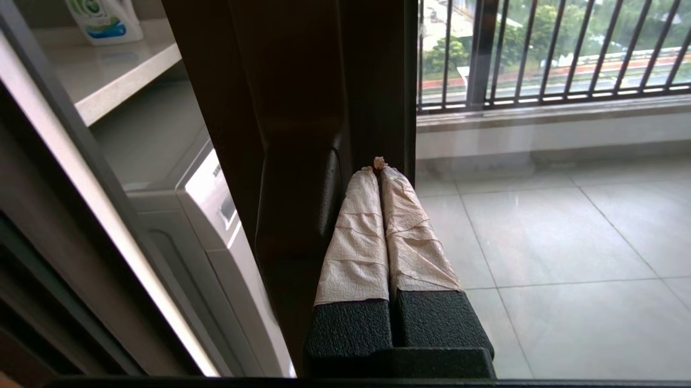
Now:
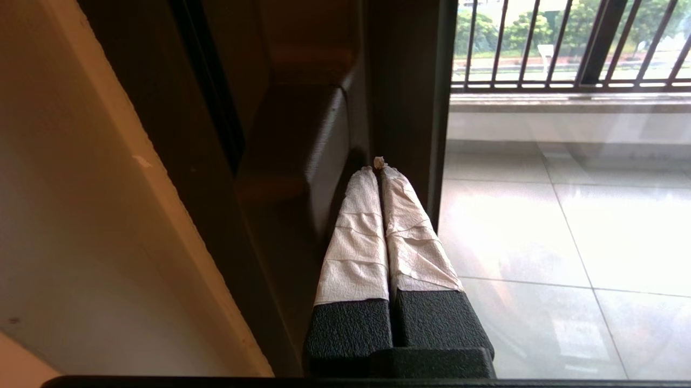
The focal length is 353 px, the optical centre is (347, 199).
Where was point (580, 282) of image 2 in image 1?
[487, 284]
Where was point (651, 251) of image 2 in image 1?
[544, 247]
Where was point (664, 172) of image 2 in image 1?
[550, 174]
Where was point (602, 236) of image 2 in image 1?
[503, 238]
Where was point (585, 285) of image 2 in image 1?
[491, 286]
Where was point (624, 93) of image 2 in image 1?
[509, 109]
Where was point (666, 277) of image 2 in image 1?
[556, 268]
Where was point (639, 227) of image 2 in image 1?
[533, 226]
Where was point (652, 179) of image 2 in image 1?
[541, 182]
